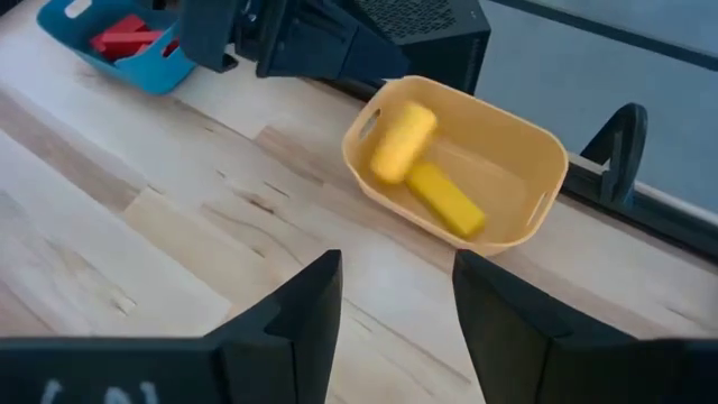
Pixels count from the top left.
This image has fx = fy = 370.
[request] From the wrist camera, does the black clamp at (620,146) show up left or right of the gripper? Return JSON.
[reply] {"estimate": "right"}
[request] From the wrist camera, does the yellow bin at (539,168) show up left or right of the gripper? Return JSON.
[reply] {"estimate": "right"}
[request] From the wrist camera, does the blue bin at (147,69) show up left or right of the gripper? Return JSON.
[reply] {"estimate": "left"}
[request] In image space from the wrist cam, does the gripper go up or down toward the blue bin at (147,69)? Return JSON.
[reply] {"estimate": "up"}
